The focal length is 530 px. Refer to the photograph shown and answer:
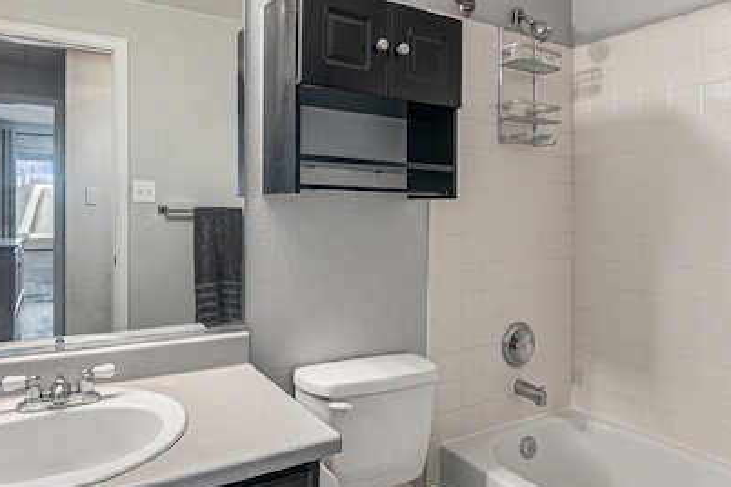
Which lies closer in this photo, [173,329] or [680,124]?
[173,329]

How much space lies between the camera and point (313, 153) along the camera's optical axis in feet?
5.80

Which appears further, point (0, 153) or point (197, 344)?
point (197, 344)

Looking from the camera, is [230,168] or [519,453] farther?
[519,453]

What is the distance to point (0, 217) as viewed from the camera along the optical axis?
52.8 inches

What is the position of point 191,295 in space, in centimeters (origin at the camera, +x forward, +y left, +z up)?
(160, 52, -15)

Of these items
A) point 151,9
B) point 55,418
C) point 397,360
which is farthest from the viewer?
point 397,360

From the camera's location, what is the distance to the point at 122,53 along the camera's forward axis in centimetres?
146

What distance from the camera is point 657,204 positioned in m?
2.15

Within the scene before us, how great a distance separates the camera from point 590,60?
236 cm

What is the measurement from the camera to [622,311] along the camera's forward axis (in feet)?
7.57

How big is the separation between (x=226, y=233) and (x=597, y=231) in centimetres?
164

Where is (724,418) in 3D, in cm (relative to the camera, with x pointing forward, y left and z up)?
(199, -128, -62)

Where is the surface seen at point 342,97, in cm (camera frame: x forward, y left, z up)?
(169, 7, 48)

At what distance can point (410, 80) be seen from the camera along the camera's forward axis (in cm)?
164

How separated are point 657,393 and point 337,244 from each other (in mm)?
1425

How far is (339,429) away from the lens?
5.46ft

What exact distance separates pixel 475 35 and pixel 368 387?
4.66 ft

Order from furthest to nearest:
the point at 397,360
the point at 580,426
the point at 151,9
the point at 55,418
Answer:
the point at 580,426 → the point at 397,360 → the point at 151,9 → the point at 55,418

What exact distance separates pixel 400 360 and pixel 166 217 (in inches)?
35.8

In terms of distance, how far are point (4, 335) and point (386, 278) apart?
45.9 inches

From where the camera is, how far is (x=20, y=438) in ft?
3.93

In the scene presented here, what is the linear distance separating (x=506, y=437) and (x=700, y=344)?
31.7 inches
